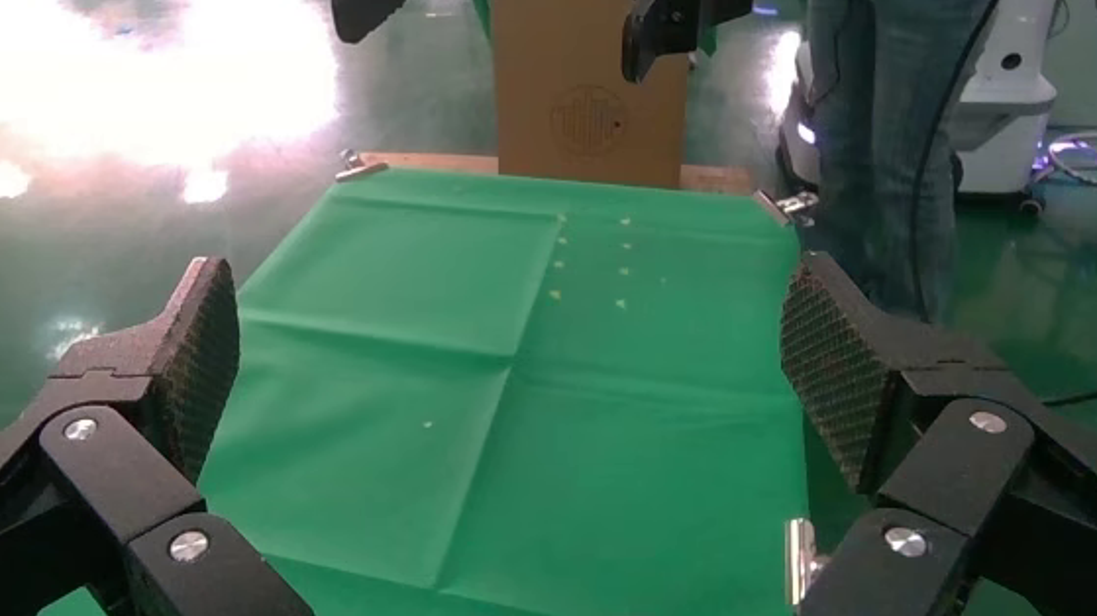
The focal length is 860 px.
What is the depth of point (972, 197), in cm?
214.3
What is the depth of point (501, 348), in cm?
85.6
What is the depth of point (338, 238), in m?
1.02
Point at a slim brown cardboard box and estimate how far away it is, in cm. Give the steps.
Position in the image: (587, 124)
Edge pixels: (496, 74), (685, 90)
Size in pixels = sqrt((685 - 496)^2 + (90 - 74)^2) = 190 px
Real size ≈ 37.2 cm
Distance = focal length * real size / size in pixels = 860 * 37.2 / 190 = 168.4 cm
